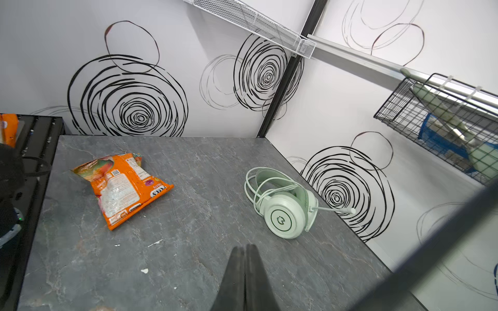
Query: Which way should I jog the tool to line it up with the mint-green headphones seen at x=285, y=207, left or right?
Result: right
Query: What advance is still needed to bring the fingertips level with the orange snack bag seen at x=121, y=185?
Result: 21.7 centimetres
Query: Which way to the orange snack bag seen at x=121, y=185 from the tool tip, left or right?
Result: left
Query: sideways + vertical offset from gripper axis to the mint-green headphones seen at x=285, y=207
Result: right: 10.0 centimetres, then down: 19.0 centimetres
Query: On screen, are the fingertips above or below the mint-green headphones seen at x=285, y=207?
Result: below
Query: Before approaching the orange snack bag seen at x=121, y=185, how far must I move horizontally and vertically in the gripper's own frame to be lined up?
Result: left: 23.4 centimetres, then down: 11.6 centimetres
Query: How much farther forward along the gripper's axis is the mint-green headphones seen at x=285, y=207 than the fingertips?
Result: 23.7 centimetres
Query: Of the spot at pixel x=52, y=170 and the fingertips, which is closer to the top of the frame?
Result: the spot at pixel x=52, y=170
